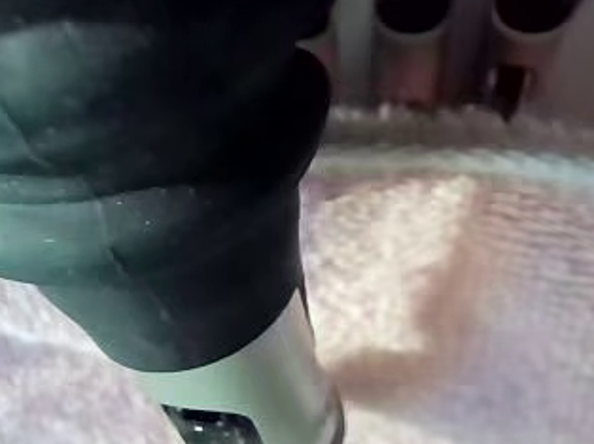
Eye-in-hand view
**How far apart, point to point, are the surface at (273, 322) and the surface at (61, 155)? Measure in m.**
about 0.030 metres

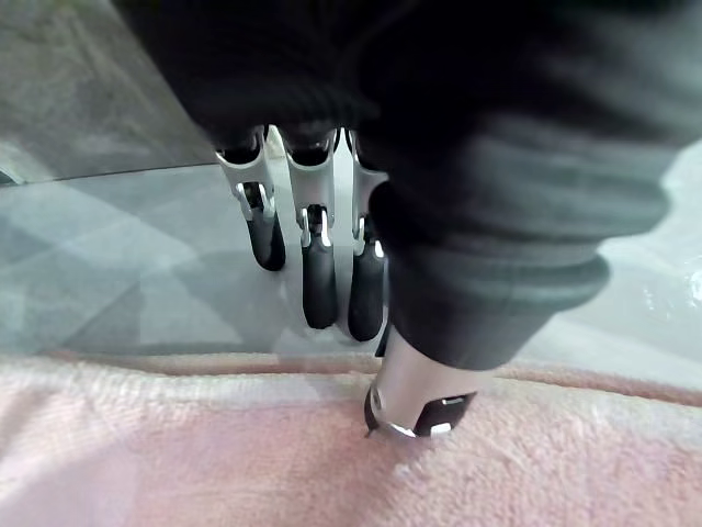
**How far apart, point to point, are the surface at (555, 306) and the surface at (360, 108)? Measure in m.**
about 0.052 metres

